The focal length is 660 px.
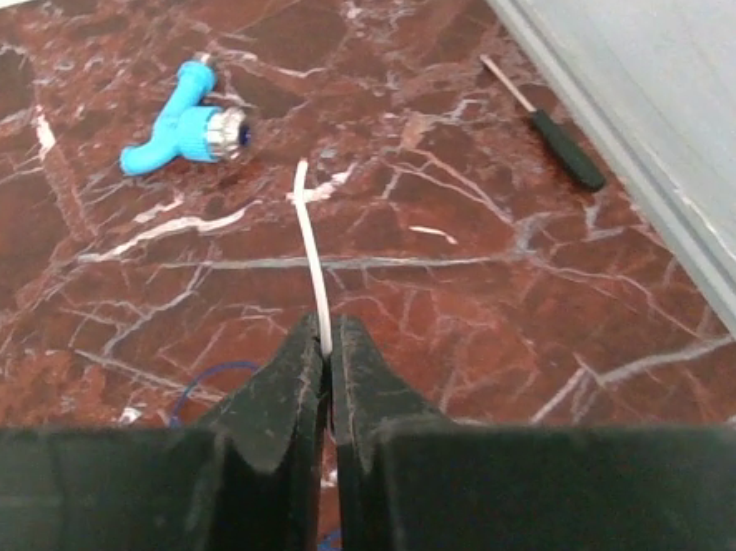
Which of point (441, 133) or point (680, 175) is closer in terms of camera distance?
point (441, 133)

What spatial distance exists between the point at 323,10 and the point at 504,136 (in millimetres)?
189

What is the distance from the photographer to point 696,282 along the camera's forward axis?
16.54 inches

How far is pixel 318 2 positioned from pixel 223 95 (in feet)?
0.407

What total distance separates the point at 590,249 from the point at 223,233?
240 mm

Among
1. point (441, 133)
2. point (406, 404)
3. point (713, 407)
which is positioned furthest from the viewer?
point (441, 133)

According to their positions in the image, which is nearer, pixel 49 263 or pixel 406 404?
pixel 406 404

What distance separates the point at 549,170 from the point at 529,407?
0.171m

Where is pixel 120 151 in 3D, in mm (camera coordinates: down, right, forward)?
(-89, -179, 458)

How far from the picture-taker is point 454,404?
379 millimetres

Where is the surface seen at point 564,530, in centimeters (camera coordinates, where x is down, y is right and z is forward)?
(1.2, 0.9, 3.1)

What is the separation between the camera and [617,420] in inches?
14.83

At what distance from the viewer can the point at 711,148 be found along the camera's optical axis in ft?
1.511

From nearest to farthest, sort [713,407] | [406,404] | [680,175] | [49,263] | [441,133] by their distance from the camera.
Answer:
[406,404], [713,407], [49,263], [441,133], [680,175]

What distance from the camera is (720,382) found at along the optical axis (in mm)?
388

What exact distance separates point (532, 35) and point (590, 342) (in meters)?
0.265

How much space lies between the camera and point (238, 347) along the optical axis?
0.392 metres

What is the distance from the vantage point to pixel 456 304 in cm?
40.8

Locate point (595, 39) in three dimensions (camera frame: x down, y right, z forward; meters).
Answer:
(-0.195, 0.187, 0.535)

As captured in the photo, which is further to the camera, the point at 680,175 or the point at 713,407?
the point at 680,175

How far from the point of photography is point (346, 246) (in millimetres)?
426

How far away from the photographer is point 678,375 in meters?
0.389
